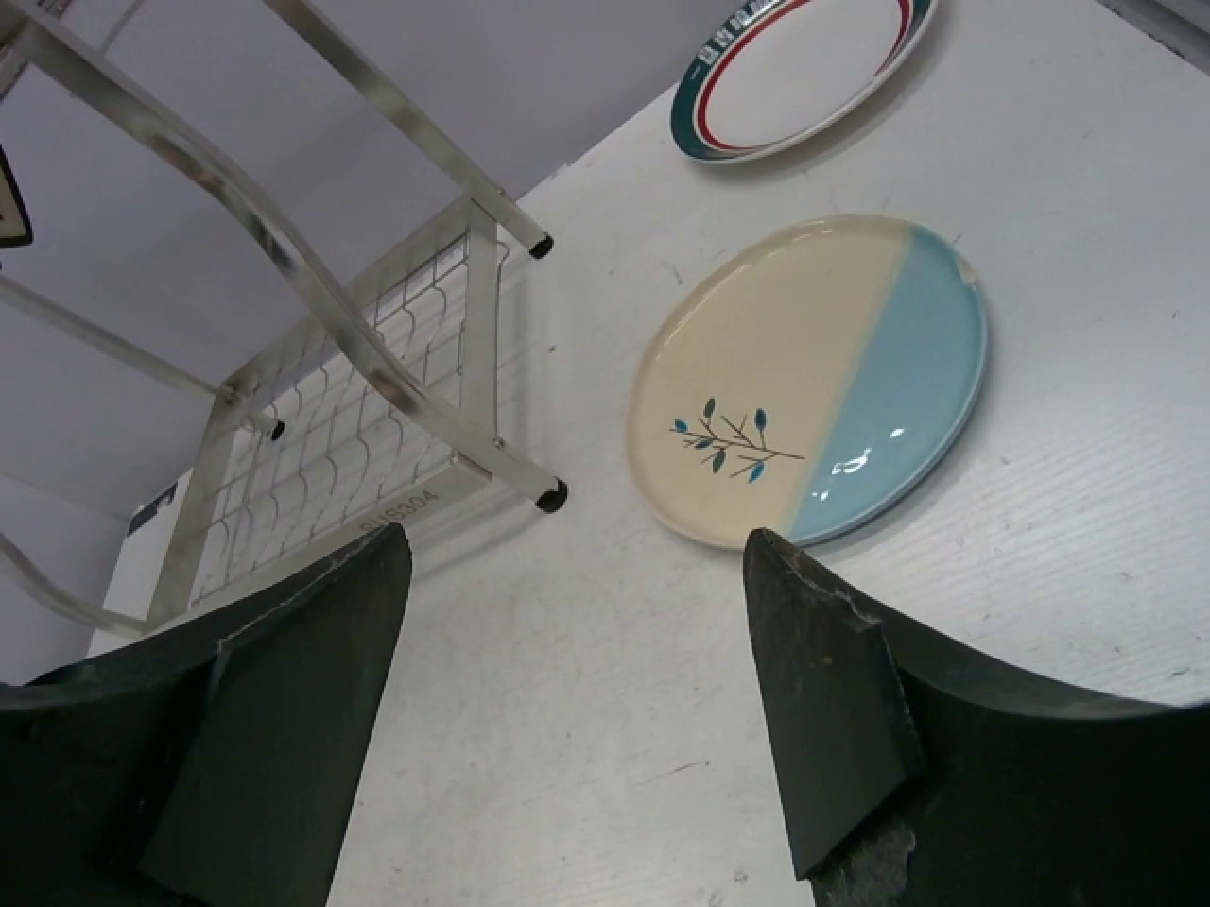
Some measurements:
how wide the round cream-and-blue plate @ column 808, row 382 is, in centimetres? Digits only.
20.1
How far does the round cream plate @ column 783, row 67 sit from the round cream-and-blue plate @ column 808, row 382, in centimetres? Digits only.
28.6
What's the depth of the round cream plate @ column 783, row 67 in this frame, in centimetres? Digits only.
53.5
